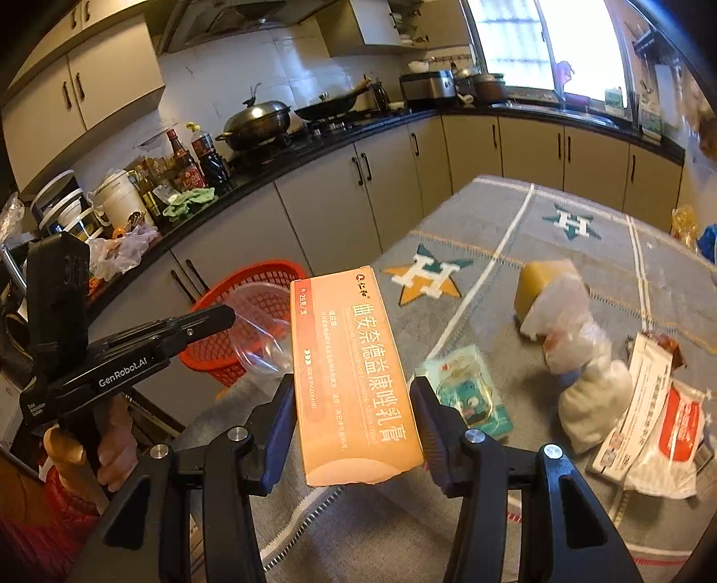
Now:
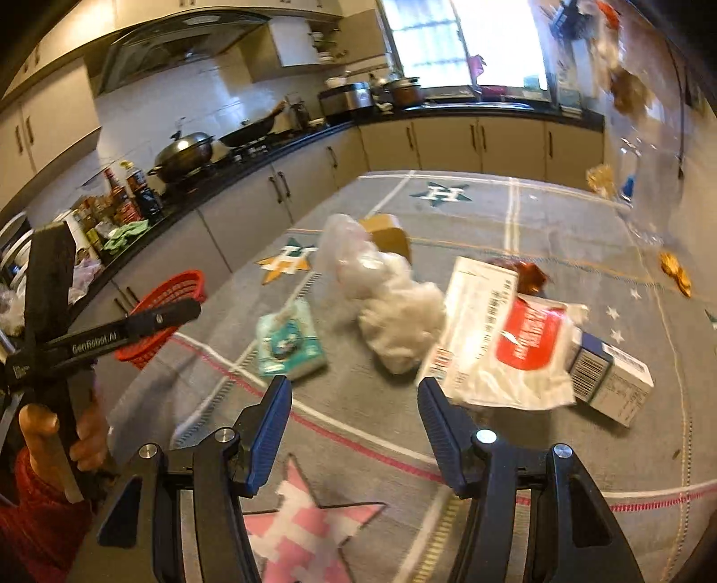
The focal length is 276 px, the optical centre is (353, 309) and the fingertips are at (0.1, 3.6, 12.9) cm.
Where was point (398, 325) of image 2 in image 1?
[602, 412]
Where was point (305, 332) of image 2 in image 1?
[491, 398]
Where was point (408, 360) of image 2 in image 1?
[594, 443]
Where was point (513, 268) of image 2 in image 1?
[667, 348]
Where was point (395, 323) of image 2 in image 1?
[601, 410]
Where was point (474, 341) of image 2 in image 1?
[640, 425]
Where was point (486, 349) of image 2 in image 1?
[647, 435]
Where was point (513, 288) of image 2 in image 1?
[669, 372]
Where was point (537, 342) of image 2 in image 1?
[684, 435]
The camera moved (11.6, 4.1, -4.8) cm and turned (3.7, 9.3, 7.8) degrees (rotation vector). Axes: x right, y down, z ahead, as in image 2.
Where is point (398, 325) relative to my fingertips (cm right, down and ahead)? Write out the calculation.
Same point in image 1: (602, 412)
Lens distortion: too large to triangulate
Depth ≈ 17.7 cm
Right of the camera = (x − centre x) × depth / focal length = (398 − 353) × 17.7 / 276 = 2.9 cm
Down from the camera = (y − centre y) × depth / focal length = (325 − 309) × 17.7 / 276 = 1.0 cm
From the fingertips = (right, down, depth) − fingertips = (2.9, 1.0, 17.7) − (0.1, 3.6, 12.9) = (2.8, -2.6, 4.8) cm
Between the fingers? no
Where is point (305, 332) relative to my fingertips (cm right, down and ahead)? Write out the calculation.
Same point in image 1: (491, 398)
Lens distortion: too large to triangulate
Depth ≈ 22.5 cm
Right of the camera = (x − centre x) × depth / focal length = (305 − 353) × 22.5 / 276 = -3.9 cm
Down from the camera = (y − centre y) × depth / focal length = (332 − 309) × 22.5 / 276 = 1.9 cm
From the fingertips = (right, down, depth) − fingertips = (-3.9, 1.9, 22.5) − (0.1, 3.6, 12.9) = (-4.0, -1.7, 9.6) cm
Between the fingers? no
